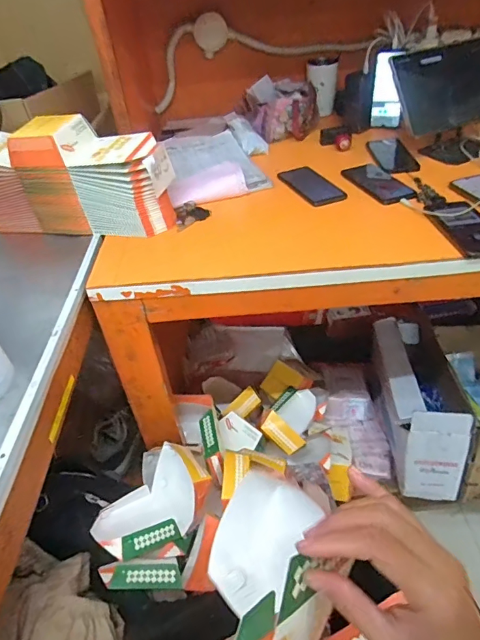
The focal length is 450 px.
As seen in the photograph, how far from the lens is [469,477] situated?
3.312 feet

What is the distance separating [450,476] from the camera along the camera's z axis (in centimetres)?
101.9

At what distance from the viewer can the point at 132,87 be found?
114.9cm

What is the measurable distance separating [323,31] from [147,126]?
20.14 inches

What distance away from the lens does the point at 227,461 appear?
2.709 feet

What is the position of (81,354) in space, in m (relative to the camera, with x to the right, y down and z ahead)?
(-0.239, 0.053, 0.673)

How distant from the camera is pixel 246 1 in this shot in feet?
3.505

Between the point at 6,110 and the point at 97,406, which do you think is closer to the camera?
the point at 6,110

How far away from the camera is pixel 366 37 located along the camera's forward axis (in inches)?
44.60

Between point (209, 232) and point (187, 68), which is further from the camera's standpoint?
point (187, 68)

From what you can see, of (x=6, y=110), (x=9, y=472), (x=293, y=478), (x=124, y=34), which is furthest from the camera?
(x=124, y=34)

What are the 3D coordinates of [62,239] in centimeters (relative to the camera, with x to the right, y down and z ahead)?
(-33.5, -15.3, 84.5)

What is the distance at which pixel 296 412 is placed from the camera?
117.2 centimetres

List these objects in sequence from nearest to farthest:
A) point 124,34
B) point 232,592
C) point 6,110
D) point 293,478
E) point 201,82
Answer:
1. point 232,592
2. point 6,110
3. point 293,478
4. point 124,34
5. point 201,82

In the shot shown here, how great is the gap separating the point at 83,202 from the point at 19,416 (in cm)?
41.1

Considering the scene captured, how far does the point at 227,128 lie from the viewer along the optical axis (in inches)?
44.96

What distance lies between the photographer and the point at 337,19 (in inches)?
43.47

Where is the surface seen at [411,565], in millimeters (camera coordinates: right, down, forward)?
(90, 128, 233)

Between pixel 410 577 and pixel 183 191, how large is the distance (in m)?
0.821

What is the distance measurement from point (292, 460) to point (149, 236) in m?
0.623

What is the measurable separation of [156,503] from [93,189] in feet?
1.842

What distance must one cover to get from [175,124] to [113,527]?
975 mm

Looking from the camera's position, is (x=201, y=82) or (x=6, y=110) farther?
(x=201, y=82)
